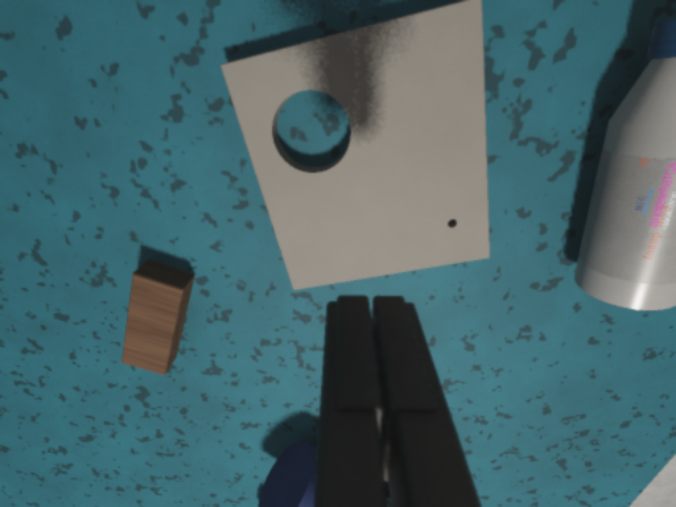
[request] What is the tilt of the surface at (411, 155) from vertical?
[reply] approximately 90°
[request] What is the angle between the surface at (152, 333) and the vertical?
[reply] approximately 90°
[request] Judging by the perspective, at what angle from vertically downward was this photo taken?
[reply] approximately 27°
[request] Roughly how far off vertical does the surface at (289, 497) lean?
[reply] approximately 0°
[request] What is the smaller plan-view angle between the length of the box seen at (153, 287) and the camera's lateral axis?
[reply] approximately 69°
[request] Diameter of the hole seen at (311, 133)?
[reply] approximately 0.039 m
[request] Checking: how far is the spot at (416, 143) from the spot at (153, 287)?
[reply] approximately 0.172 m
